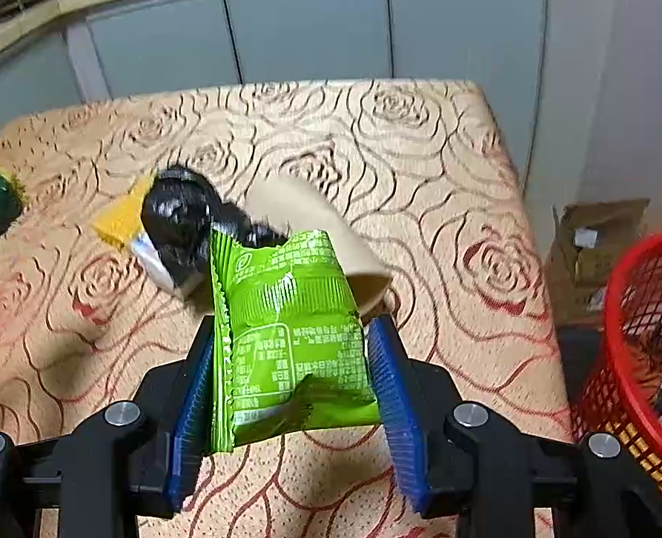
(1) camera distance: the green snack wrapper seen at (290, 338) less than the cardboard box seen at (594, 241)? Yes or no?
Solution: Yes
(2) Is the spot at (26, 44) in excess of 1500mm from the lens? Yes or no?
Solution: No
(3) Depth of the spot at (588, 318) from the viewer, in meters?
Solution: 0.950
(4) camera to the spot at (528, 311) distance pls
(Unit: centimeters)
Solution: 24.1
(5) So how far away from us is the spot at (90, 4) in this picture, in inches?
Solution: 32.9
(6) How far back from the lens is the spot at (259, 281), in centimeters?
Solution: 10.6
